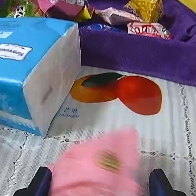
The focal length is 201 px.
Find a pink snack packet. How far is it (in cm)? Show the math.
Location: (97, 180)
Edge pixels: (50, 184), (137, 181)
Size in pixels = √((137 - 50)² + (184 - 181)²) = 87 px
True size ≈ 4.6 cm
Depth = focal length × true size / size in pixels = 201 × 4.6 / 87 = 10.6 cm
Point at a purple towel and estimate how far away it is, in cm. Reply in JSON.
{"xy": [150, 52], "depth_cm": 18.5}
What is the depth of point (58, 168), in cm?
11.1
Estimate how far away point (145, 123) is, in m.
0.16
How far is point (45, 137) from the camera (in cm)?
14.5
